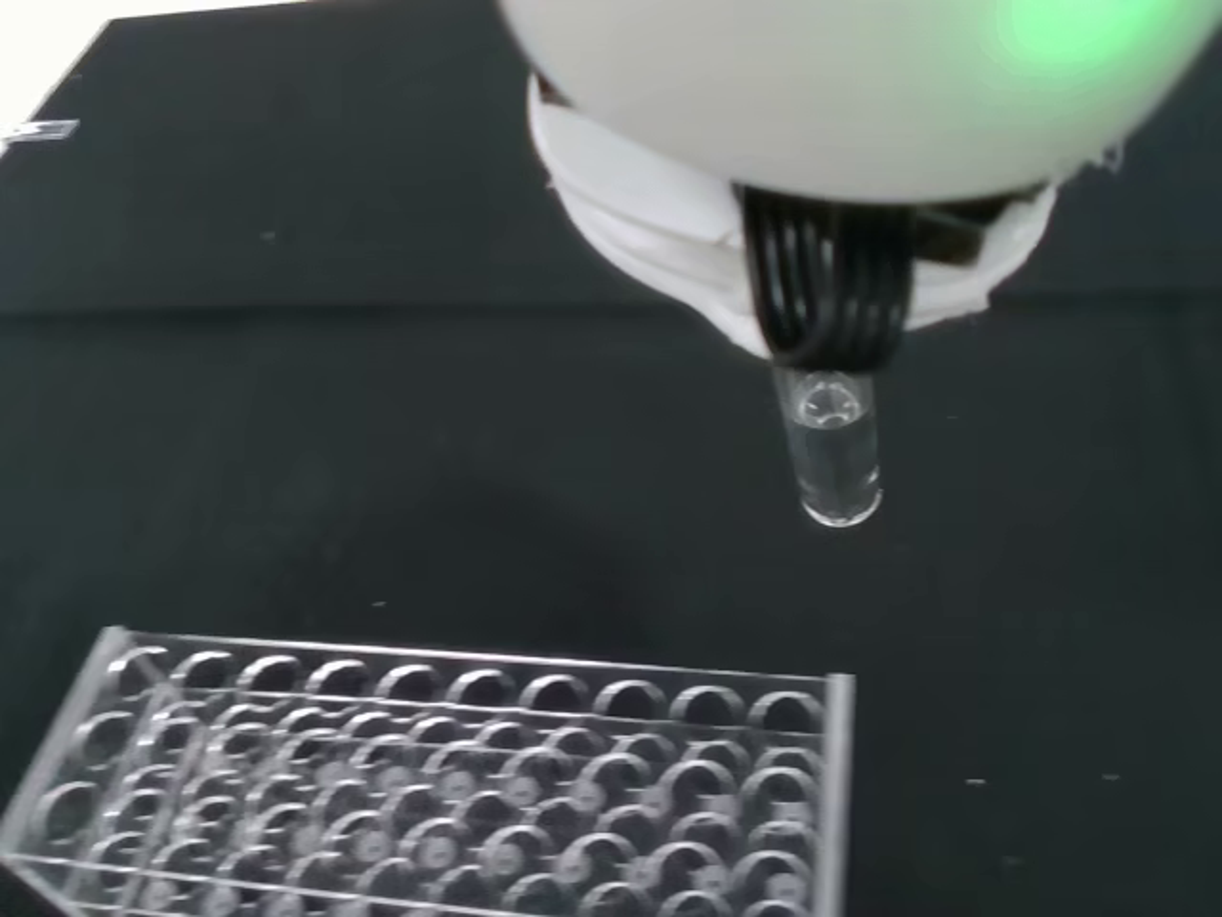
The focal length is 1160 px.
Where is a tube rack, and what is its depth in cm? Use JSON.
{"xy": [440, 784], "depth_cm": 41.3}
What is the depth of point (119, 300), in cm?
64.3
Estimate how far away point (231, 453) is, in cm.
55.5
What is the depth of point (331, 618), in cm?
48.3
